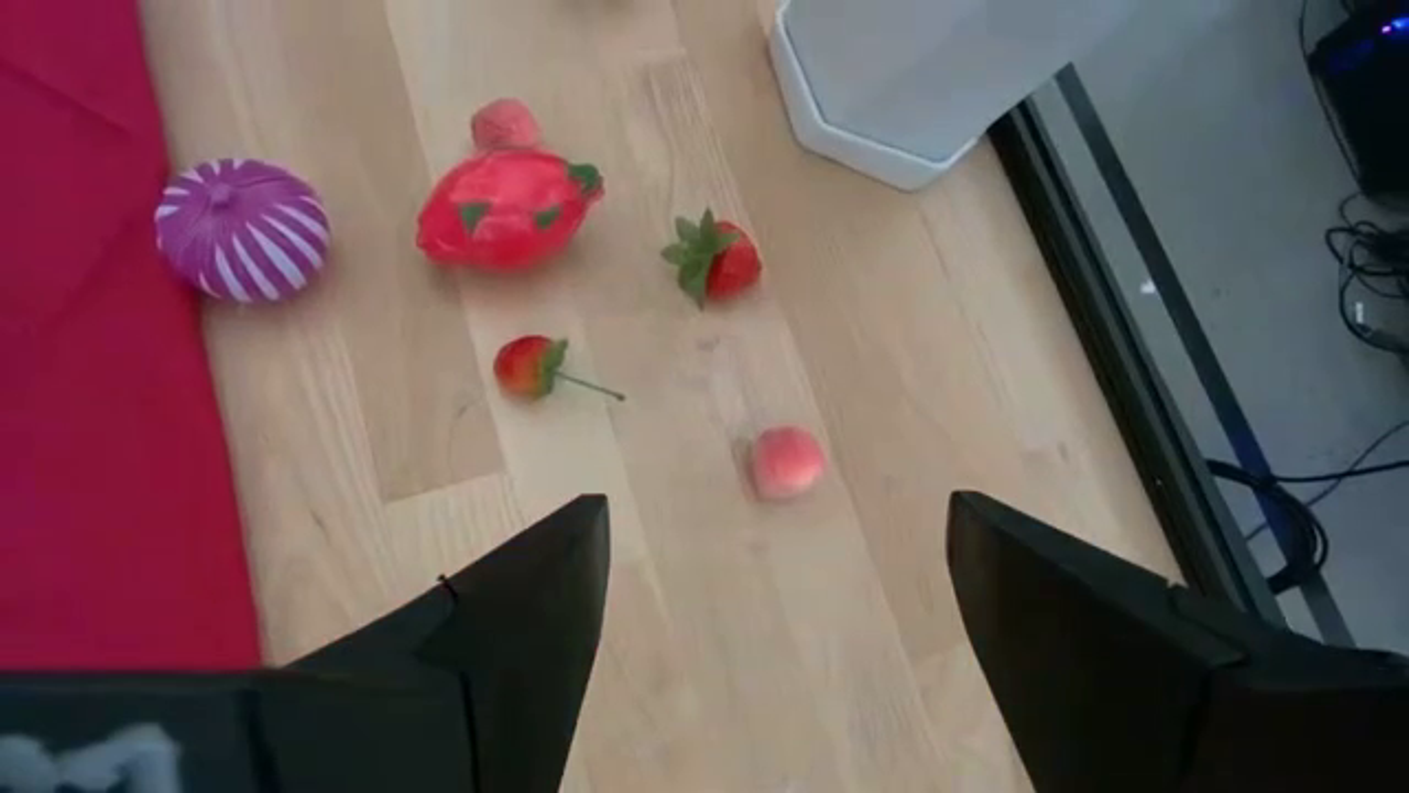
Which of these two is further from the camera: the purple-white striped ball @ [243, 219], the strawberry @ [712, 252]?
the strawberry
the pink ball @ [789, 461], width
2.9 centimeters
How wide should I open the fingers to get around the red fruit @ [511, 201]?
6.1 centimeters
